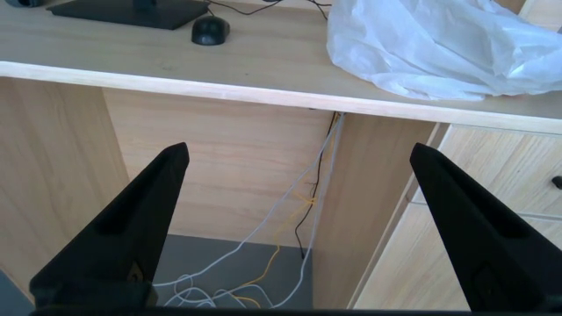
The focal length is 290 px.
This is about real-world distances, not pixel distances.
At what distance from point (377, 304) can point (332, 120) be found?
18.64 inches

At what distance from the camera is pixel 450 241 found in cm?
9.9

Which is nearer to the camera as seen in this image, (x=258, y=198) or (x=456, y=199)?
(x=456, y=199)

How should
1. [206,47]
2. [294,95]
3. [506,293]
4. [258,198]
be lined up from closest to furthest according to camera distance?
[506,293] → [294,95] → [206,47] → [258,198]

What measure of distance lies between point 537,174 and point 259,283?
3.012 ft

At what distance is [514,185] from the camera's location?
38.1 centimetres

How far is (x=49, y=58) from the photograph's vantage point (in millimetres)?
334

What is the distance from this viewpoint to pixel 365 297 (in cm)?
54.8

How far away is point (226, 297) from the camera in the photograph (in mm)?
1031

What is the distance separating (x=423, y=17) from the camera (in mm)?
294

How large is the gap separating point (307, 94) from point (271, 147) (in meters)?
0.592

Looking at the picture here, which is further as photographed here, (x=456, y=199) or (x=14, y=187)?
(x=14, y=187)

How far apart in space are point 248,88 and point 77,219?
764 mm

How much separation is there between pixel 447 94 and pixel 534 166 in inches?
6.52

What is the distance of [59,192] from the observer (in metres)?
0.724

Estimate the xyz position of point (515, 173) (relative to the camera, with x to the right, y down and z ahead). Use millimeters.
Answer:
(310, 13, 369)

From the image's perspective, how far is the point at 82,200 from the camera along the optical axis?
0.811 m

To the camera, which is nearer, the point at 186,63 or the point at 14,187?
the point at 186,63

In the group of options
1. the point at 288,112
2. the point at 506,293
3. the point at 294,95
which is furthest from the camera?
the point at 288,112

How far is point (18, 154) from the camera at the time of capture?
59.8 centimetres

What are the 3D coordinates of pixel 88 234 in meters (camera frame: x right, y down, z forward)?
(-0.051, 0.019, 0.076)

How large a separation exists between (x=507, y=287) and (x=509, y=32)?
0.262 meters

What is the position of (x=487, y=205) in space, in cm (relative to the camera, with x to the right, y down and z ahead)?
(6.7, 1.4, 9.0)
